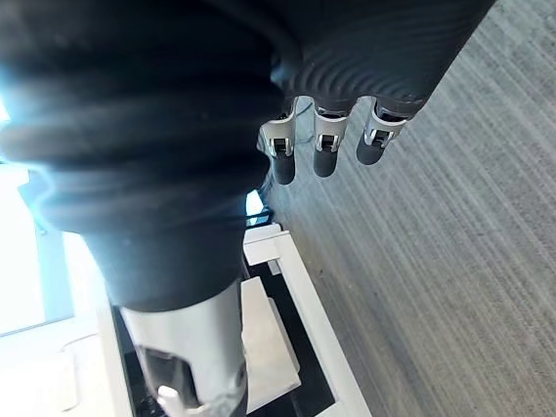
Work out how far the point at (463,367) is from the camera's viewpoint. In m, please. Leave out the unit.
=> 0.81
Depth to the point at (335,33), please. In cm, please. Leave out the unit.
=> 7
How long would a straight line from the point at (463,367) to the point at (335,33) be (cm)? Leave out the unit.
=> 102
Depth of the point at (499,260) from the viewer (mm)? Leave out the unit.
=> 677
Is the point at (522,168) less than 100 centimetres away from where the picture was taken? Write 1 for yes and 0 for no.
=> 1
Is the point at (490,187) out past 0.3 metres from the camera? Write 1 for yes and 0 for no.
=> 1
